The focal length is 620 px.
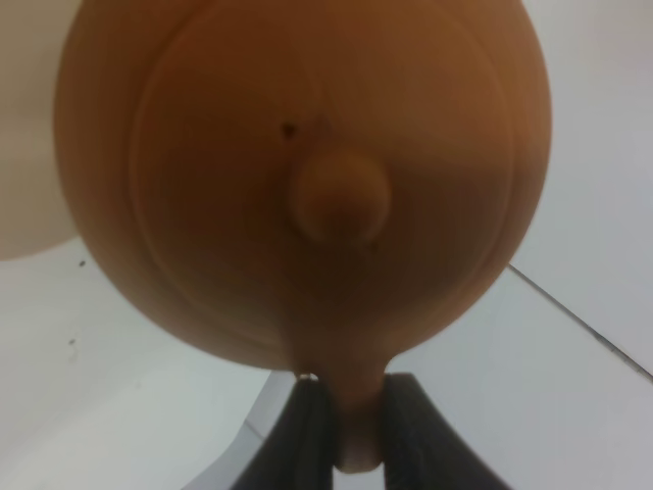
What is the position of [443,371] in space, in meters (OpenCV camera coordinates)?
(0.101, 0.111, 0.554)

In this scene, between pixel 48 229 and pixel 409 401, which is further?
pixel 48 229

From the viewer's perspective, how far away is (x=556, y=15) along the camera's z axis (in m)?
0.410

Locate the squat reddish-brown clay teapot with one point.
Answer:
(306, 173)

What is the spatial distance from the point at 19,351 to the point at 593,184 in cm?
36.2

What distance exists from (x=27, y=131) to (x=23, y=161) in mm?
12

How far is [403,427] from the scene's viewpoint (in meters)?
0.094

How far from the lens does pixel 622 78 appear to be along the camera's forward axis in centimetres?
39.9

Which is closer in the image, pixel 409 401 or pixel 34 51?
pixel 409 401

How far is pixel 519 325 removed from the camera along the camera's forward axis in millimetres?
495

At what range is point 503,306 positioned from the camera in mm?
501

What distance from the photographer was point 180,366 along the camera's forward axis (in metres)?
0.428

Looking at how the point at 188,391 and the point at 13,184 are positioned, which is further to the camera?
the point at 188,391

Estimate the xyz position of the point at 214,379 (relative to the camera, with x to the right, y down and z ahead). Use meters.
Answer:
(-0.092, 0.107, 0.503)

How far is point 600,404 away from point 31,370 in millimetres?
390

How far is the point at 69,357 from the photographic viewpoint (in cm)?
30.9

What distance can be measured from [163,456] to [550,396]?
32.5cm

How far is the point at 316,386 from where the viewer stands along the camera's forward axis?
108 millimetres
